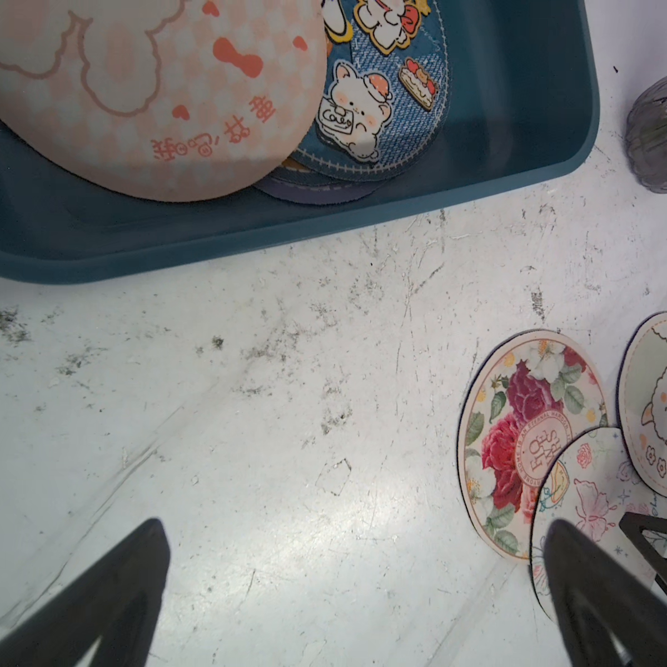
Between the rose-print coaster near 534,399 and the pink puppy coaster near 164,95, the closer to the fingers is the pink puppy coaster.
The blue coaster near 383,107 lies to the gripper's right.
To reach the flower coaster near 594,487, the hand has to go right.
The z-distance from the camera to the blue coaster near 383,107 is 24.5 cm.
